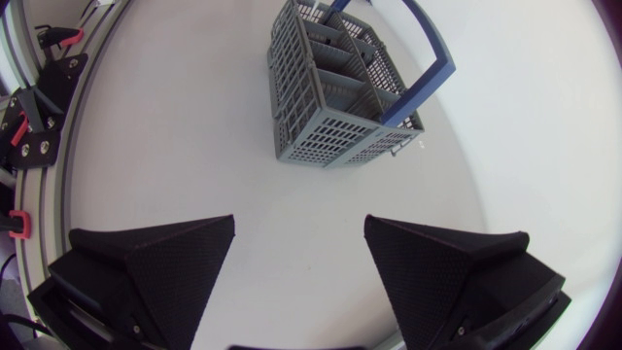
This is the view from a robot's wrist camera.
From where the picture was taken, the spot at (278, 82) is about 263 millimeters away.
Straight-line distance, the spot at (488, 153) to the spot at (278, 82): 648 millimeters.
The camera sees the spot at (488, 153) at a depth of 498 millimeters.
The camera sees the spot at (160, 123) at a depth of 221 millimeters.
